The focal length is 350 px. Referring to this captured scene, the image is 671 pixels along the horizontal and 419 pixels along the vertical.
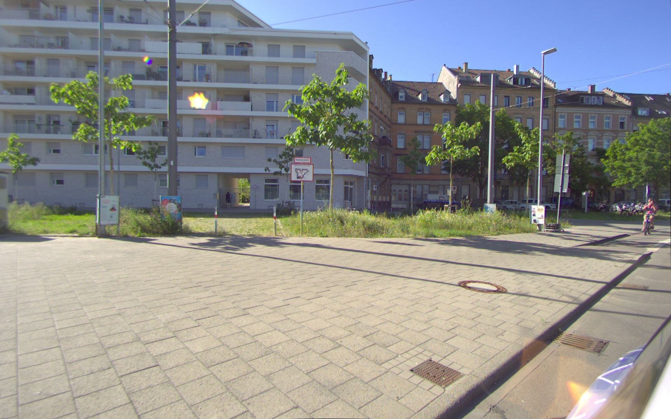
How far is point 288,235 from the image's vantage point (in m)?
11.6

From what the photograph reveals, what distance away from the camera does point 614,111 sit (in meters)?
55.4

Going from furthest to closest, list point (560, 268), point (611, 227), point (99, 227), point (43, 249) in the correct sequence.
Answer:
point (611, 227), point (99, 227), point (43, 249), point (560, 268)

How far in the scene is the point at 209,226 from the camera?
14.1 metres

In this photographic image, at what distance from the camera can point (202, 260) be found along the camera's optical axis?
7.13 m

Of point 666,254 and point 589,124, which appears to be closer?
point 666,254

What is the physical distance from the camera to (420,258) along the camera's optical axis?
7.94m

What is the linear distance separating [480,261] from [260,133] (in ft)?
105

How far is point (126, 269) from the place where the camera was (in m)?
6.23

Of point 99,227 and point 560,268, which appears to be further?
point 99,227

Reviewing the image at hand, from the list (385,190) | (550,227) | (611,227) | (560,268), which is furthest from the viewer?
(385,190)

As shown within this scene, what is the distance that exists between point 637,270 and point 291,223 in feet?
36.5

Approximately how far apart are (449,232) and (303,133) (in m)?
6.65

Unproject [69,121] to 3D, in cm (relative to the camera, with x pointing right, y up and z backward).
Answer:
(-2651, 819, -3519)

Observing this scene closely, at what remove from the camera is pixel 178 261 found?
273 inches

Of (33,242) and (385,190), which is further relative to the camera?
(385,190)

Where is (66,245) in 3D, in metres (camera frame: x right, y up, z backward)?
(-6.69, -0.97, -8.77)

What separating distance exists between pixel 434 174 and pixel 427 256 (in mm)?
47542

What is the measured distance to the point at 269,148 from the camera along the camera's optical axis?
37.0 metres

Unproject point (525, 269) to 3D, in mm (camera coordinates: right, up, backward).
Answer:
(4084, -1284, -7286)

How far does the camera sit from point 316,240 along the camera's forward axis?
10.4 m

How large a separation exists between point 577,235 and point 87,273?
56.0 ft

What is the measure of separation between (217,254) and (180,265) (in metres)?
1.32
